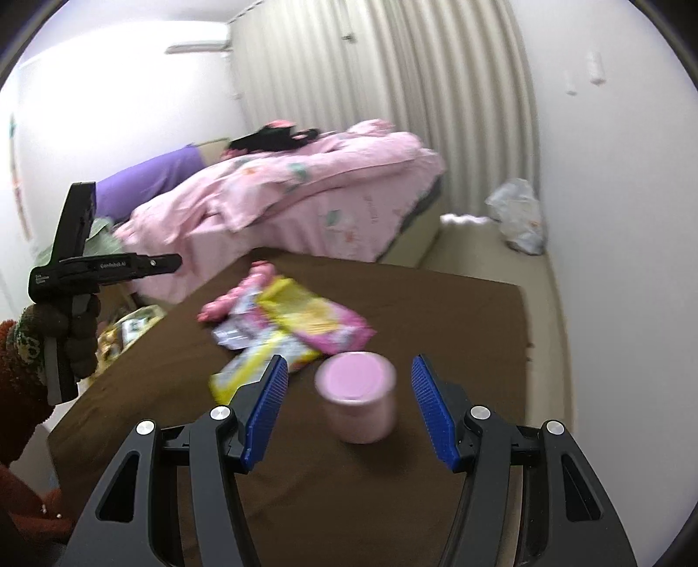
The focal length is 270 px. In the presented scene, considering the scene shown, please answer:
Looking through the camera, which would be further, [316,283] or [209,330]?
[316,283]

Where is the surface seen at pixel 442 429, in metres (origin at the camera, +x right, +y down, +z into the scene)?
(0.030, 0.043, 0.075)

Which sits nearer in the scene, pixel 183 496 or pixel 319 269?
pixel 183 496

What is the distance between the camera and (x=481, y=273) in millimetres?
1276

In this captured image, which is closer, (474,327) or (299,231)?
(474,327)

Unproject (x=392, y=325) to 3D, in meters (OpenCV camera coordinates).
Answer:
(0.051, 0.037, 0.318)

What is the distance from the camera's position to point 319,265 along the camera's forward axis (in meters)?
0.457

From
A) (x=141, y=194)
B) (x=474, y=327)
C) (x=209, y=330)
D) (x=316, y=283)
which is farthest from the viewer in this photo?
(x=141, y=194)

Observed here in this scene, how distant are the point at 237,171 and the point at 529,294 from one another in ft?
4.107

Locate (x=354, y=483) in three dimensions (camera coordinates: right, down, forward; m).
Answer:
(0.004, 0.145, 0.171)

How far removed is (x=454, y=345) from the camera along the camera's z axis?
278mm

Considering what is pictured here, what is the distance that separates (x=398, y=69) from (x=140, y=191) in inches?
87.64

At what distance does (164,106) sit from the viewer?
160.7 centimetres

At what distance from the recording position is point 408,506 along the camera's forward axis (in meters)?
0.148

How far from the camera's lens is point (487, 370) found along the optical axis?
0.242 metres

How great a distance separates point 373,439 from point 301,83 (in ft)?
8.991

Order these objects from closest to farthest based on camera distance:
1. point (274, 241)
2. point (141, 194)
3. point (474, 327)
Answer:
point (474, 327), point (274, 241), point (141, 194)

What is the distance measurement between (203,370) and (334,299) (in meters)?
0.200

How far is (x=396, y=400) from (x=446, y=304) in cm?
15.9

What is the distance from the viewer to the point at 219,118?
2164 millimetres

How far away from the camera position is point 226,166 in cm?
73.8

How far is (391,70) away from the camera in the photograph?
1538 millimetres

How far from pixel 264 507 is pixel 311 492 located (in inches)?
1.63
